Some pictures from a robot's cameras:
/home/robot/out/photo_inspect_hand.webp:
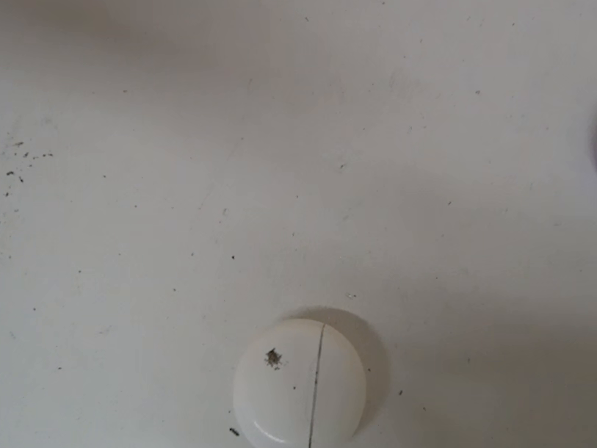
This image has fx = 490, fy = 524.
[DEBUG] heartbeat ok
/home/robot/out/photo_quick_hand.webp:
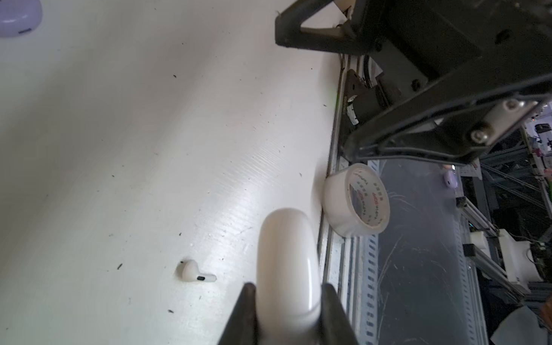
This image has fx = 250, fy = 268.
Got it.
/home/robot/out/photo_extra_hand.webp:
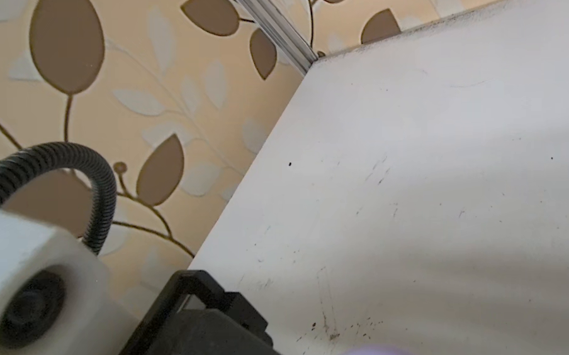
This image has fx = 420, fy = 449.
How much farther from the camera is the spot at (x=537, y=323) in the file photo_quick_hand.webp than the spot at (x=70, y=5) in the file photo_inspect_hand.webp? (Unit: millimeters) 465 millimetres
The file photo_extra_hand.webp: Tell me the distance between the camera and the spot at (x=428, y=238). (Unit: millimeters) About 375 millimetres
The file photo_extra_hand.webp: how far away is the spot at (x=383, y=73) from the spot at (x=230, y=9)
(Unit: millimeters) About 335 millimetres
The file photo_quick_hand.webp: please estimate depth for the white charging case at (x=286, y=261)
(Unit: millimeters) About 80 millimetres
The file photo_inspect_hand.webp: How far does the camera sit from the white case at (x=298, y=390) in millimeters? About 173 millimetres
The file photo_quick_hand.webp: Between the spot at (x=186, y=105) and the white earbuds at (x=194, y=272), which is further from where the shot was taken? The spot at (x=186, y=105)
